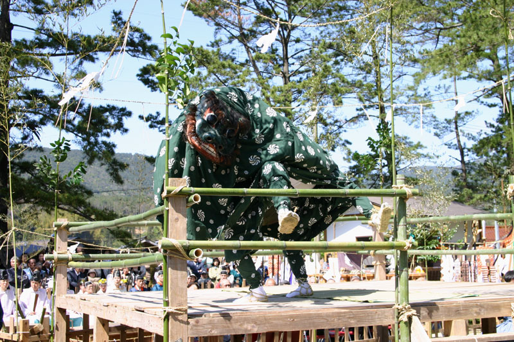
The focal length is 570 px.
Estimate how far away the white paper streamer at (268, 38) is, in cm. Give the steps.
Edges: (279, 23), (259, 47)
Actual size ≈ 21.4 cm
Apparent size = √((279 - 259)² + (47 - 23)²) = 31 px
Distance from the camera = focal length · actual size / apparent size = 570 · 21.4 / 31 = 393.5 cm
